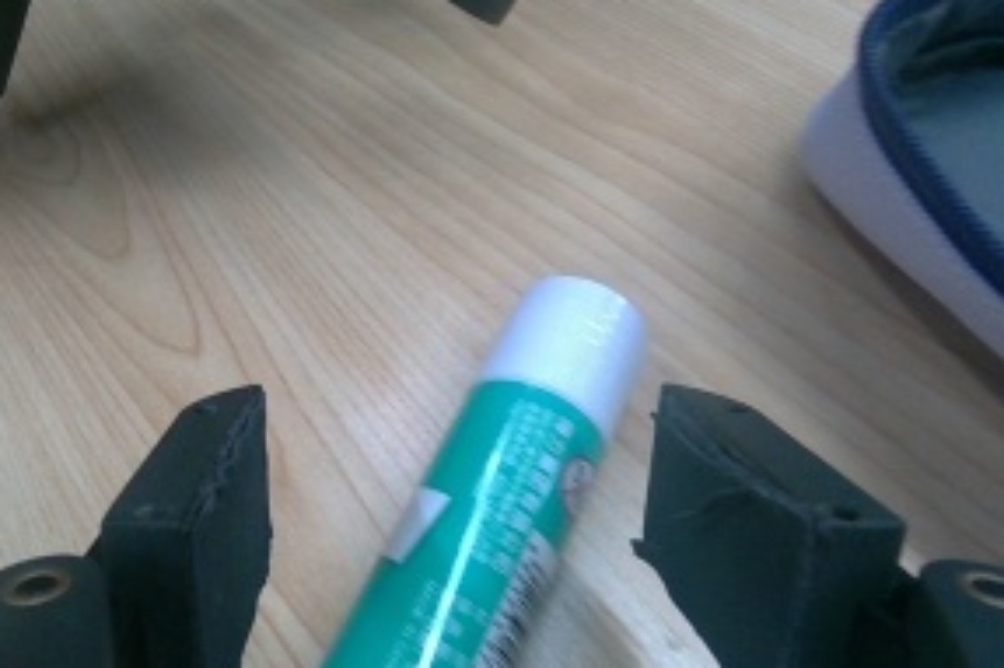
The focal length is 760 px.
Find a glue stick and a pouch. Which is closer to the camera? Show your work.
Glue stick: pixel (477, 564), depth ≈ 10.9 cm
Pouch: pixel (998, 204), depth ≈ 15.0 cm
Depths: 10.9 < 15.0
Closer: glue stick
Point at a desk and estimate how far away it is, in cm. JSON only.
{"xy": [5, 295], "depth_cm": 18.0}
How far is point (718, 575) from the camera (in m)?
0.081
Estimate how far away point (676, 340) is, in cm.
15.5
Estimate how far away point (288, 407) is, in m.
0.154
